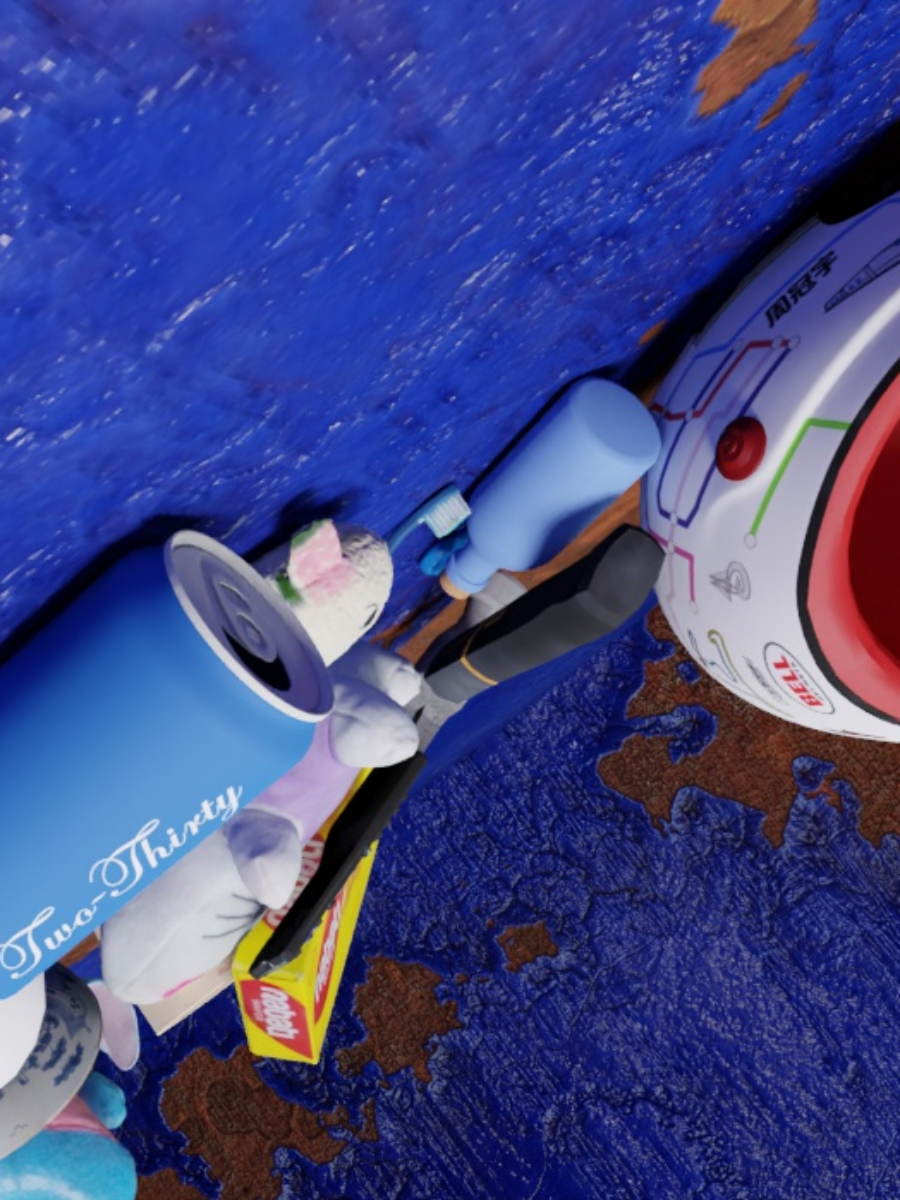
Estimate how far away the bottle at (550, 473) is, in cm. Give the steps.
Edges: (442, 581), (639, 400)
True size ≈ 11.9 cm
Size in pixels = √((639 − 442)² + (581 − 400)²) = 268 px
Focal length ≈ 1580 px
Distance = focal length × true size / size in pixels = 1580 × 11.9 / 268 = 70.2 cm
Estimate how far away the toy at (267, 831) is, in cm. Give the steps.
Edges: (412, 665), (117, 998)
True size ≈ 22.5 cm
Size in pixels = √((412 − 117)² + (998 − 665)²) = 445 px
Distance = focal length × true size / size in pixels = 1580 × 22.5 / 445 = 79.9 cm
